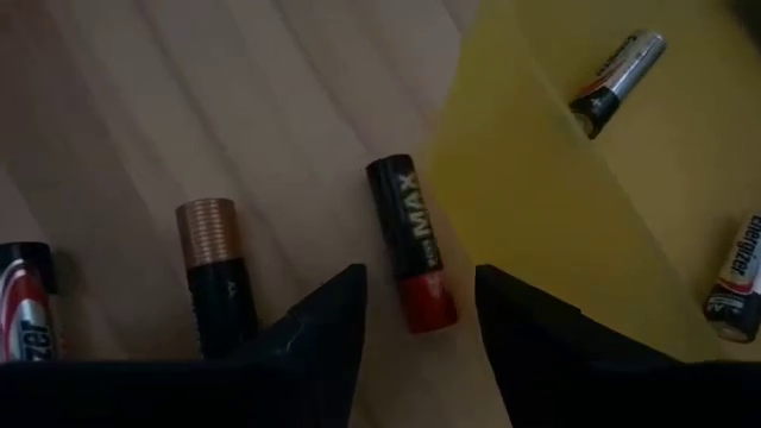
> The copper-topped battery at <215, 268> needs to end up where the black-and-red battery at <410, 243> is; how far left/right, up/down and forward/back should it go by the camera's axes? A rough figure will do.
Right: 5 cm, up: 1 cm and forward: 1 cm.
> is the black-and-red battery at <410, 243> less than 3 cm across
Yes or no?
Yes.
